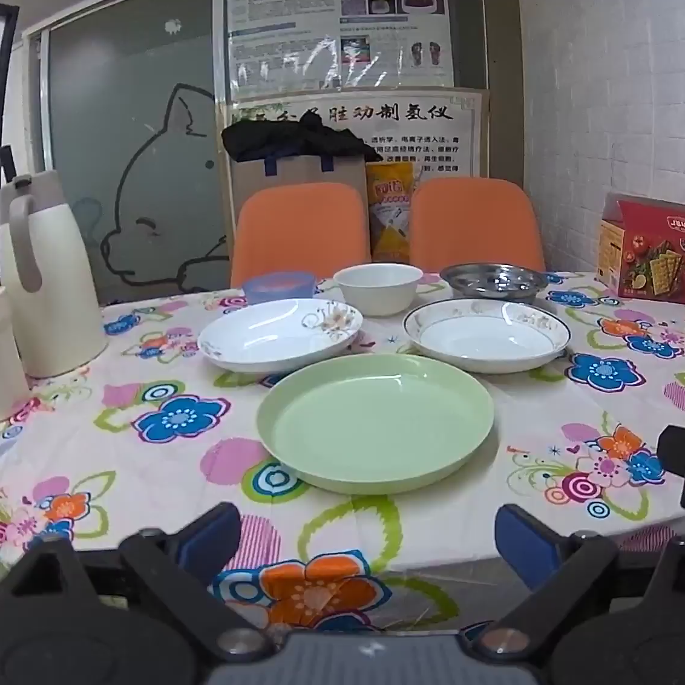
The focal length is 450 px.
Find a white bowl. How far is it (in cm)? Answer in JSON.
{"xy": [378, 288], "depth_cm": 52.3}
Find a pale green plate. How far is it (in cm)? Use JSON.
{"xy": [375, 421], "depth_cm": 35.6}
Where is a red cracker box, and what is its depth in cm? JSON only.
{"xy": [667, 255], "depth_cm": 57.6}
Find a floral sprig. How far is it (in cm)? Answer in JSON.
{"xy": [334, 319], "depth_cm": 51.7}
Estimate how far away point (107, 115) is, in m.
1.24
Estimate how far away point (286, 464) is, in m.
0.29
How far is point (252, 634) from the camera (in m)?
0.06
